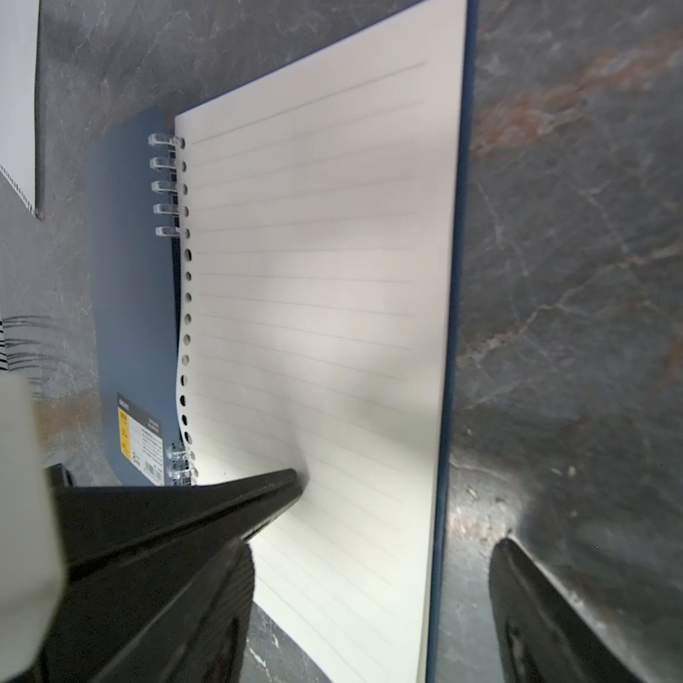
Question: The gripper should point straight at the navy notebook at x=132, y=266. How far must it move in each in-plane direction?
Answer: 14.9 cm left, then 2.1 cm up

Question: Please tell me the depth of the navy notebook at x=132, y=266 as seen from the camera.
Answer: 23.5 cm

